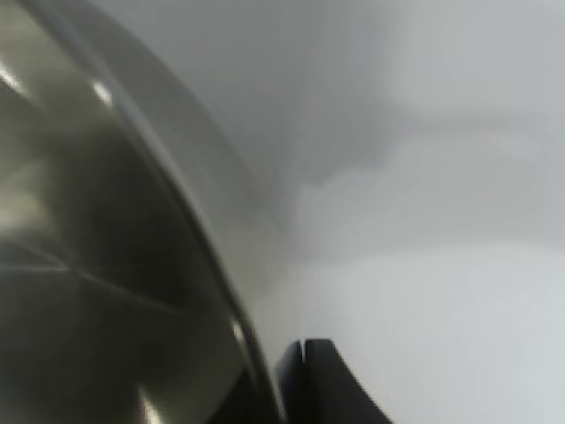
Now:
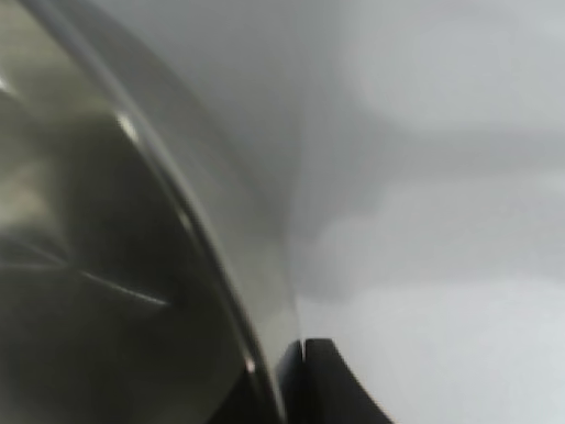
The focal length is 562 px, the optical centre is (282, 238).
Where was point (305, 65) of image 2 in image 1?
[282, 64]
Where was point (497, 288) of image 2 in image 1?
[435, 259]
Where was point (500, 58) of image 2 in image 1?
[441, 65]
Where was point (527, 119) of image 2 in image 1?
[461, 116]
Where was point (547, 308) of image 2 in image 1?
[476, 277]
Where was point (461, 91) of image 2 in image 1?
[409, 91]
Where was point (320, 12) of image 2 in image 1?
[296, 21]
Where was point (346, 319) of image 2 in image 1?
[310, 284]
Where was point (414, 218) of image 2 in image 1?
[369, 197]
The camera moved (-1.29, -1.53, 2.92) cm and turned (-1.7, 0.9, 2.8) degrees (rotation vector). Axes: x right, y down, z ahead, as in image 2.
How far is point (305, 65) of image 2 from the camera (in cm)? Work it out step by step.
Match in image 1: (282, 64)
Lens distortion: small
Without the rotation = (282, 64) rotated by (1.7, -0.9, -2.8) degrees = (264, 46)
Disparity in x = 264 - 305 = -41 px
Pixels from centre = 264 - 282 = -18 px
Depth = (focal length · move right - pixels from centre · move ahead) / disparity = (562 · (-1.29) - (-18) · 2.92) / (-41) = (-724.98 - (-52.56)) / (-41) = -672.42 / (-41) = 16.4 cm
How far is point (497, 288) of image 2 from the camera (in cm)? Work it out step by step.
Match in image 1: (435, 259)
Lens distortion: small
Without the rotation = (435, 259) rotated by (1.7, -0.9, -2.8) degrees = (426, 235)
Disparity in x = 426 - 497 = -71 px
Pixels from centre = 426 - 282 = 144 px
Depth = (focal length · move right - pixels from centre · move ahead) / disparity = (562 · (-1.29) - 144 · 2.92) / (-71) = (-724.98 - 420.48) / (-71) = -1145.46 / (-71) = 16.1 cm
